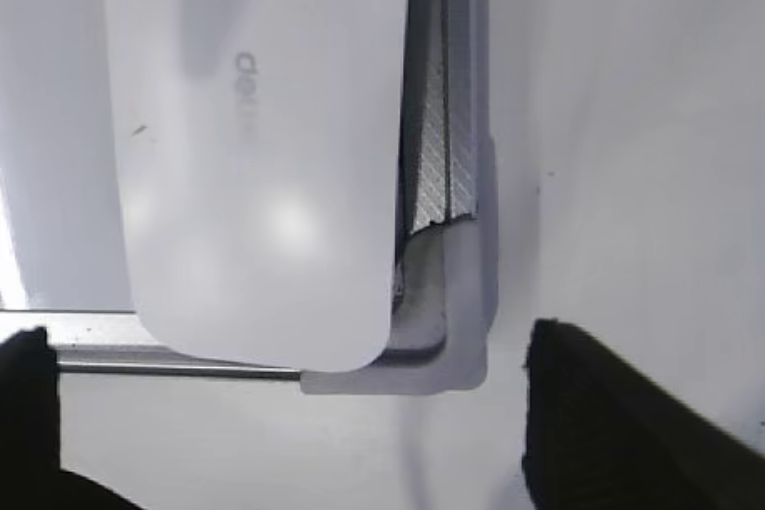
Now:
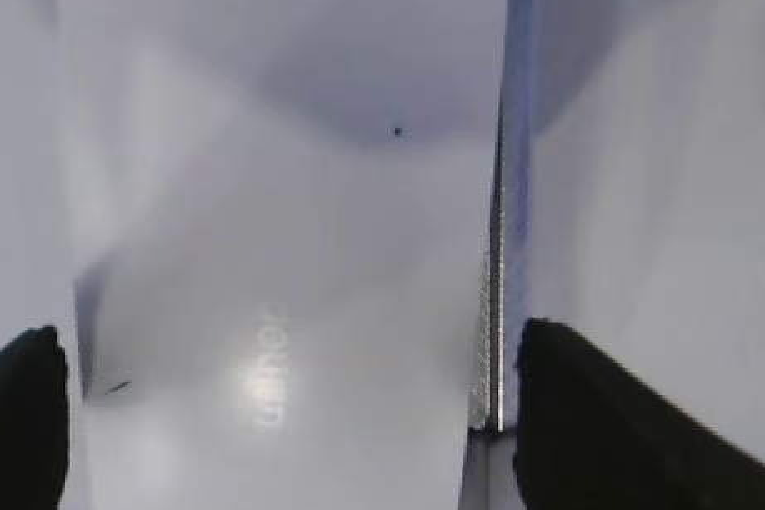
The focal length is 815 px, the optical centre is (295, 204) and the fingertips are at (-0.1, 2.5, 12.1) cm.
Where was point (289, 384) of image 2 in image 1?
[257, 123]
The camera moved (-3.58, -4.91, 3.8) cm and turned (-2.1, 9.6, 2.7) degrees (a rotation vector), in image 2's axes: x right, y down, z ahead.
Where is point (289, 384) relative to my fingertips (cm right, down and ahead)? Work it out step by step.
In image 1: (257, 123)
Lens distortion: small
Without the rotation = (257, 123) rotated by (2.1, -9.6, -2.7) degrees = (113, 96)
Disparity in y = 96 - 384 = -288 px
Pixels from centre = 96 - 204 = -108 px
Depth = (focal length * move down - pixels from centre * move ahead) / disparity = (815 * (-4.91) - (-108) * 3.8) / (-288) = (-4001.65 - (-410.4)) / (-288) = -3591.25 / (-288) = 12.5 cm
Right of the camera = (x - centre x) * depth / focal length = (289 - 295) * 12.5 / 815 = -0.1 cm
Down from the camera = (y - centre y) * depth / focal length = (384 - 204) * 12.5 / 815 = 2.8 cm
Offset = (right, down, depth) - fingertips = (-0.1, 2.8, 12.5) - (-0.1, 2.5, 12.1) = (0.0, 0.3, 0.4) cm
Would the fingertips close on that exact spot? yes
